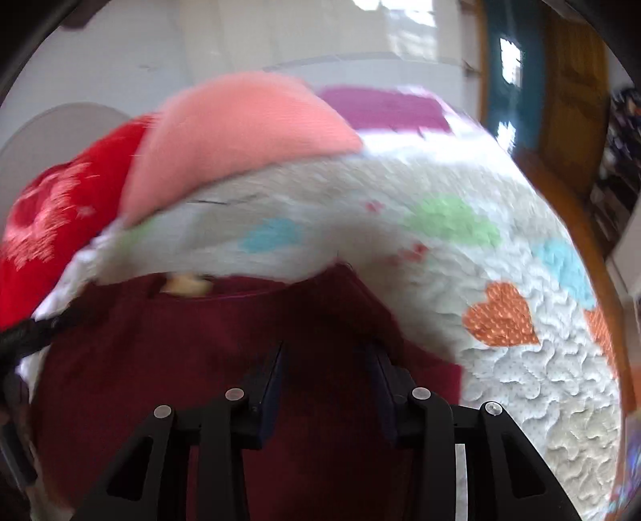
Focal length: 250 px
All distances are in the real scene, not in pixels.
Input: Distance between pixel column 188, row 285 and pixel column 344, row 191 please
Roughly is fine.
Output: About 20 centimeters apart.
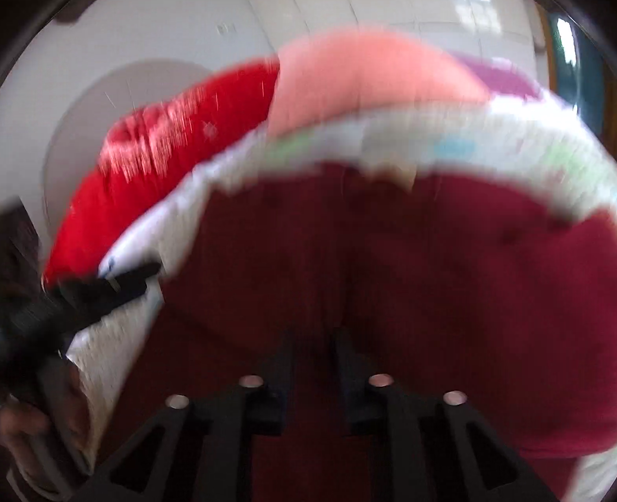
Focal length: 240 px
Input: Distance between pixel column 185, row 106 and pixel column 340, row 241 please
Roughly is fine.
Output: About 52 centimeters apart.
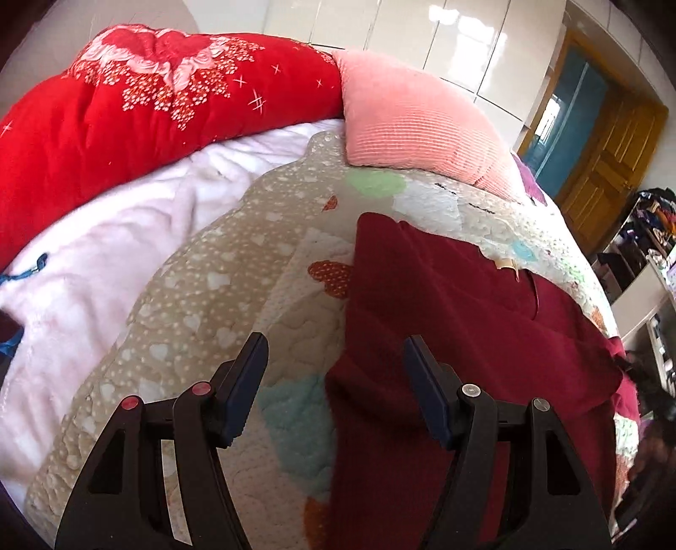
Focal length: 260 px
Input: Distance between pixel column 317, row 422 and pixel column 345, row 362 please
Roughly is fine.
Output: About 4 centimeters apart.
